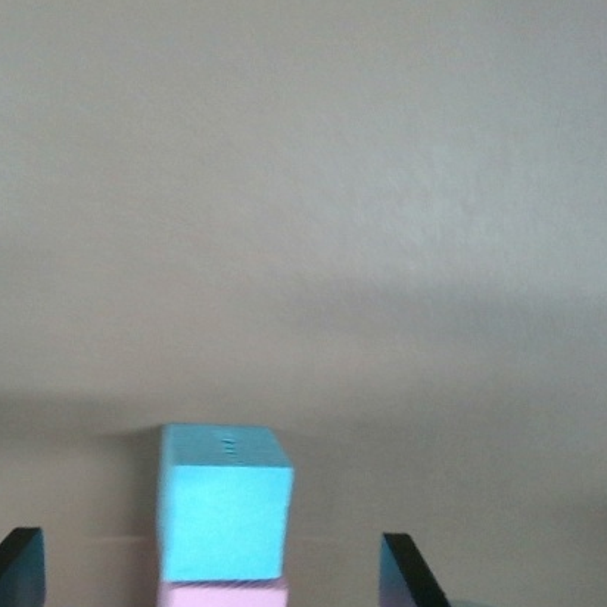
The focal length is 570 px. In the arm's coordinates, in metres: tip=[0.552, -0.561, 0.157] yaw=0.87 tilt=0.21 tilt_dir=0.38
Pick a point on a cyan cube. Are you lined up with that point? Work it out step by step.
Cyan cube: at (226, 500)
Spot straight below the gripper: (177, 405)
Offset right in the picture ≈ 0.016 m
Offset up in the picture ≈ -0.026 m
Picture right, in the arm's axes = (cos(yaw), sin(yaw)) = (cos(0.87), sin(0.87)) = (0.645, 0.764)
Picture up, in the arm's axes = (-sin(yaw), cos(yaw)) = (-0.764, 0.645)
Move = offset right · picture right + offset up · picture up = 0.016 · (0.645, 0.764) + (-0.026) · (-0.764, 0.645) = (0.030, -0.005) m
Goal = tip + move = (0.552, -0.561) + (0.030, -0.005) = (0.582, -0.566) m
Distance to move = √(0.030² + (-0.005)²) = 0.030 m
Lined up (within 0.02 m)? 0.030 ≥ 0.02, so no
